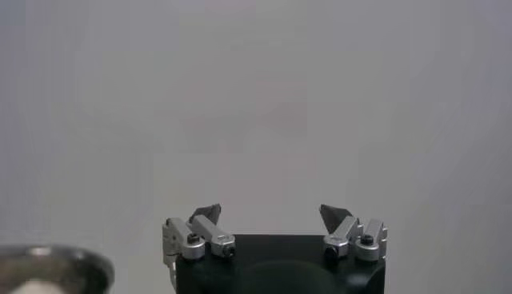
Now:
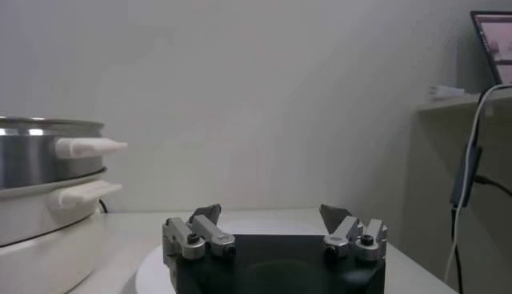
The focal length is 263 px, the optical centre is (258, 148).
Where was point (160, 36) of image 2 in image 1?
[234, 135]
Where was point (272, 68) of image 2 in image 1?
[383, 189]
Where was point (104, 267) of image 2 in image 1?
out of view
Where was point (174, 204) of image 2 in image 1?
out of view
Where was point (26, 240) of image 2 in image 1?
out of view
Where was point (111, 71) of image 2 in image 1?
[178, 172]
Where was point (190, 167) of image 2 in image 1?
out of view
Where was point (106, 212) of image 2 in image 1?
out of view
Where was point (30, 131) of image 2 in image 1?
out of view
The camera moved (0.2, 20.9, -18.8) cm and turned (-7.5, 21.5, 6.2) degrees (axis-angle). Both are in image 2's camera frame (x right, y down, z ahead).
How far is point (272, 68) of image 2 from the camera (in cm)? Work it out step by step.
Same point in image 1: (383, 189)
Lens distortion: small
Corrected for the turn = (383, 189) rotated by (7.5, -21.5, -6.2) degrees = (277, 144)
Parallax in y = 144 - 68 = 76 px
Pixels from centre = 144 - 148 = -4 px
Depth = (focal length · move down - pixels from centre · move ahead) / parallax = (263 · 20.9 - (-4) · (-18.8)) / 76 = (5496.7 - 75.2) / 76 = 5421.5 / 76 = 71.3 cm
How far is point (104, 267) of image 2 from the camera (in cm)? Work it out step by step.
Same point in image 1: out of view, so can't triangulate
Depth ≈ 40.5 cm
